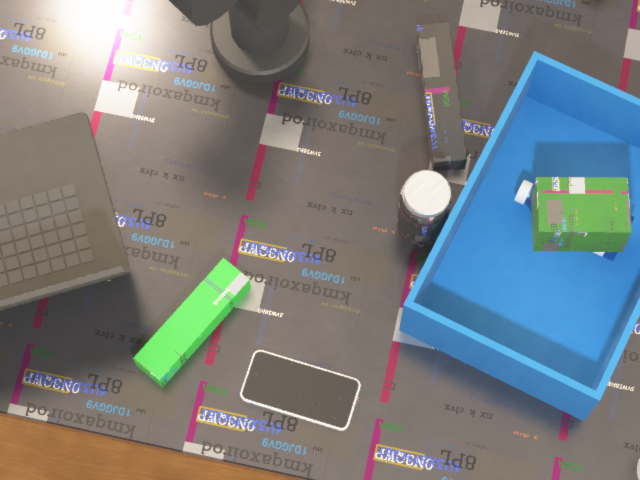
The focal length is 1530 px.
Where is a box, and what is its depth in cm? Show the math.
Position in the image: (441, 97)
Endpoints: (432, 24), (450, 169)
Size in the image = sqrt((450 - 432)^2 + (169 - 24)^2) = 146 px
True size ≈ 20.4 cm
Depth = focal length * true size / size in the image = 1530 * 20.4 / 146 = 213.8 cm
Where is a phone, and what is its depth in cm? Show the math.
Position in the image: (300, 390)
Endpoints: (247, 373), (353, 406)
Size in the image = sqrt((353 - 247)^2 + (406 - 373)^2) = 111 px
True size ≈ 14.1 cm
Depth = focal length * true size / size in the image = 1530 * 14.1 / 111 = 194.4 cm
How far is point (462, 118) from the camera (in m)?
2.061
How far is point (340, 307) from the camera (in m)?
1.978
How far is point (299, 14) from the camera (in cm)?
207.2
